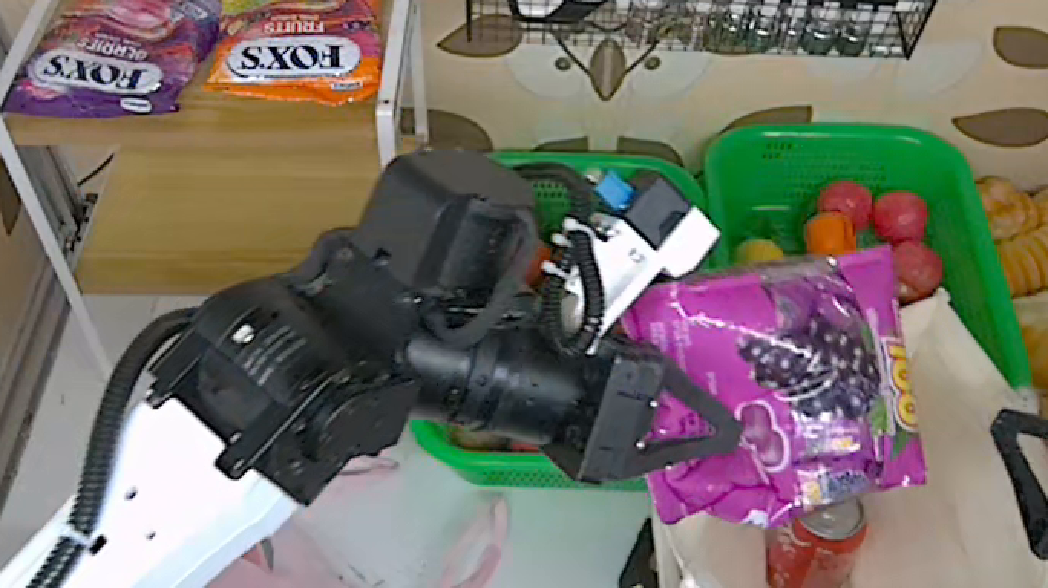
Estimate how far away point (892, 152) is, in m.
1.163
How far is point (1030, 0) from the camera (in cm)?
105.7
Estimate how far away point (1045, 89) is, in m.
1.132
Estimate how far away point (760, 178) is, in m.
1.154
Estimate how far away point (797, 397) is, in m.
0.567
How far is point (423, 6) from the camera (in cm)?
87.3
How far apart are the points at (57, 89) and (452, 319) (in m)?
0.484
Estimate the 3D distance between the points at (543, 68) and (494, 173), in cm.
67.2
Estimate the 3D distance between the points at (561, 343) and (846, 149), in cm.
73.9
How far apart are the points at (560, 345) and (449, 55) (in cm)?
65.4
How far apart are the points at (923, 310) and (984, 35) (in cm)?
45.5
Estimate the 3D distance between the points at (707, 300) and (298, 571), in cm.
52.5
